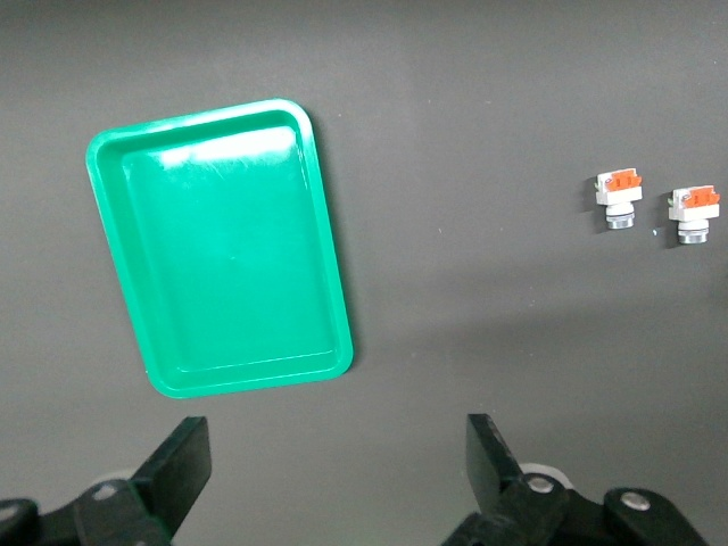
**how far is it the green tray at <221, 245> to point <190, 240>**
Around 39 mm, point to point.

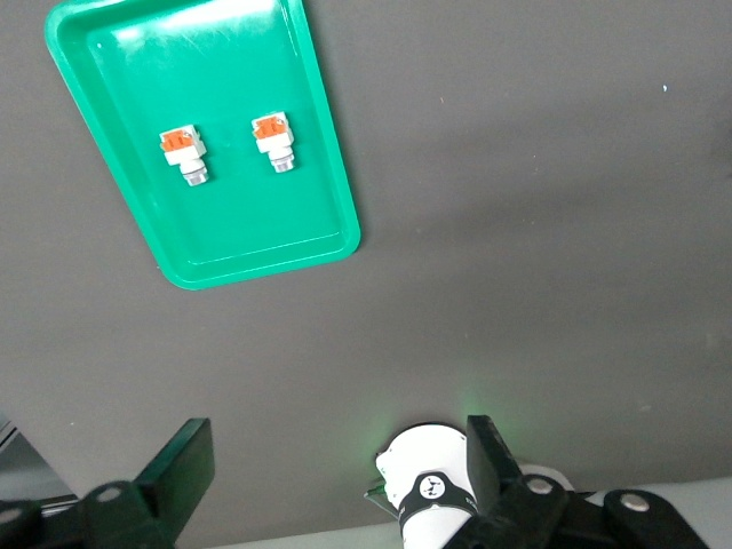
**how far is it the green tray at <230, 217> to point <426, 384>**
Around 389 mm, point to point.

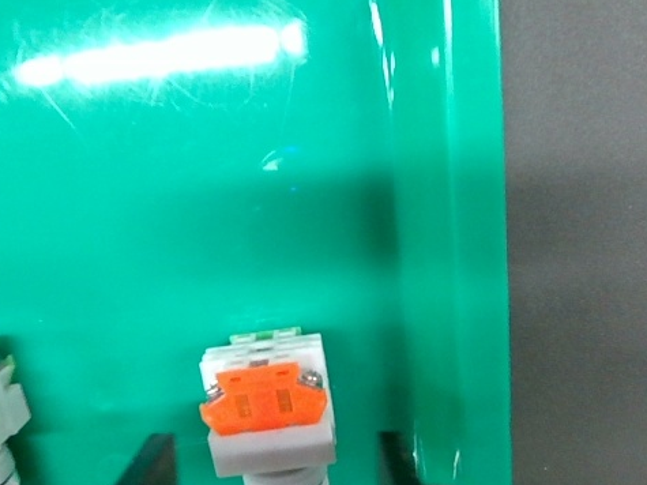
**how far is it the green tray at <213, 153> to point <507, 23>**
Around 94 mm, point to point.

